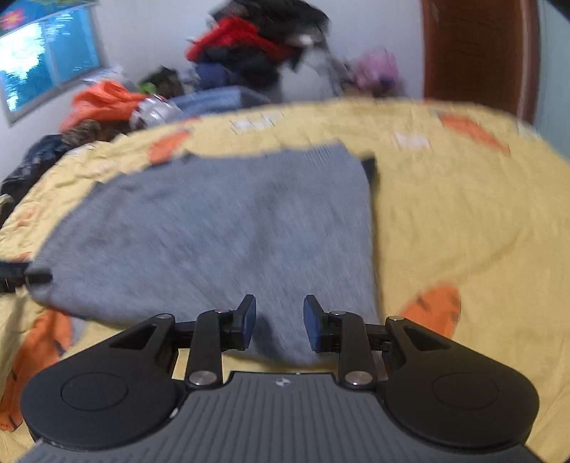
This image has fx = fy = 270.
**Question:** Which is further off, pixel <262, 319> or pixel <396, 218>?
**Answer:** pixel <396, 218>

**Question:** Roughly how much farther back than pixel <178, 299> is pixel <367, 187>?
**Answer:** 3.5 cm

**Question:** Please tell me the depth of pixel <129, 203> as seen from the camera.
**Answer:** 29.4 cm

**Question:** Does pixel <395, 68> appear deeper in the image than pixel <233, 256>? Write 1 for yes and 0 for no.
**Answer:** 1

